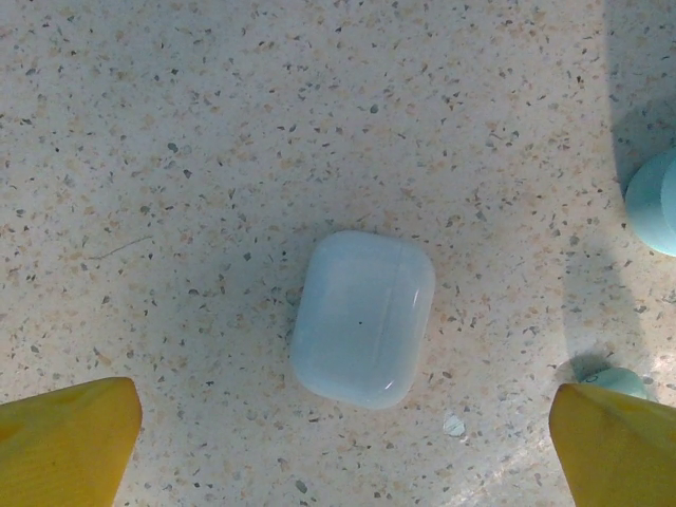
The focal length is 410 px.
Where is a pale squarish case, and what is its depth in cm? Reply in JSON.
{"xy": [361, 318], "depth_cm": 13.7}
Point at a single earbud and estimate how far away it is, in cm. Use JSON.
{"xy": [615, 381], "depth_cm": 14.2}
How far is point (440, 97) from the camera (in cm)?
15.5
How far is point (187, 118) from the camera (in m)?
0.160
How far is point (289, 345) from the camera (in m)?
0.159
